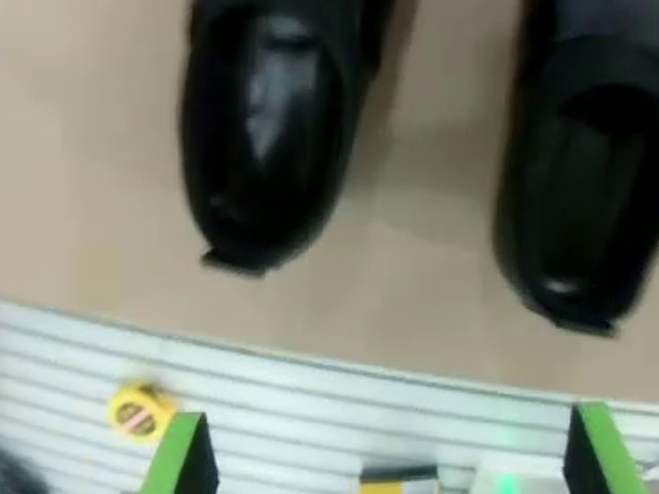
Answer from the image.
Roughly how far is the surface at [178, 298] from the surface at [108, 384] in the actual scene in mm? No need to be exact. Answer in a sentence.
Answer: They're about 269 mm apart.
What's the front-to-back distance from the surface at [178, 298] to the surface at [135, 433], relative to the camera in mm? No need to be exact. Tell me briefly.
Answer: By about 208 mm.
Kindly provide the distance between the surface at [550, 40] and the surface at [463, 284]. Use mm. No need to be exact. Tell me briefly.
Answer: About 161 mm apart.
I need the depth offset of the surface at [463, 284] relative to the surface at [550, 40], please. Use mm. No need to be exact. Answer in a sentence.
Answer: It's 131 mm deeper.
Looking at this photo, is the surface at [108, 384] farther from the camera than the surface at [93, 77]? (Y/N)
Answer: Y
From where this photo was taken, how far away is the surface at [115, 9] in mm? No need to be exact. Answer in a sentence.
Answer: The surface at [115, 9] sits about 310 mm away.
